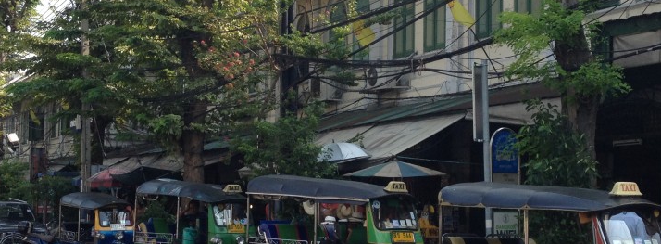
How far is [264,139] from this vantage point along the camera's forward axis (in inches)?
750

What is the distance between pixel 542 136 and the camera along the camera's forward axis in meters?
13.1

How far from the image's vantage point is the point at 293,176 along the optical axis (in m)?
15.5

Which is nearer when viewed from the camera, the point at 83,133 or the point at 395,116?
the point at 395,116

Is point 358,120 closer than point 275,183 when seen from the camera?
No

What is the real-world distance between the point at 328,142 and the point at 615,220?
1173cm

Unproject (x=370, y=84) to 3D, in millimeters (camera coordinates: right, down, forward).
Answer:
(994, -912, 23612)

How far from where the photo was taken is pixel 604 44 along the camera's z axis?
1528 cm

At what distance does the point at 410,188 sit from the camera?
75.5 ft

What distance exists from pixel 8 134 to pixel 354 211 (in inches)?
1316

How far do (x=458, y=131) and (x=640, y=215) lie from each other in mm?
11124

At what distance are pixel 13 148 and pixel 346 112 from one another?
89.2 feet

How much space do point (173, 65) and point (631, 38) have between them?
11.4 m

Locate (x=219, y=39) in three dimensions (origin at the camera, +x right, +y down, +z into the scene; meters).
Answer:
(-2.46, -1.83, 21.40)

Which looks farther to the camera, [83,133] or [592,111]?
[83,133]

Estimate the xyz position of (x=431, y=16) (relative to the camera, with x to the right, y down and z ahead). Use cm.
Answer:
(240, -250, 2267)

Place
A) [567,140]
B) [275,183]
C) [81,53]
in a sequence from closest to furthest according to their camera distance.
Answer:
[567,140]
[275,183]
[81,53]

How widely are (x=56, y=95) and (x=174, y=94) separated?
189 inches

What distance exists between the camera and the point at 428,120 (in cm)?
1909

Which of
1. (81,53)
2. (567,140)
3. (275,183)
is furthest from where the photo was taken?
(81,53)

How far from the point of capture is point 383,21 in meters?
20.5

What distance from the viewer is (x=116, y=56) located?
23.9m

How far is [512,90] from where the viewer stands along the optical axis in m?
18.5
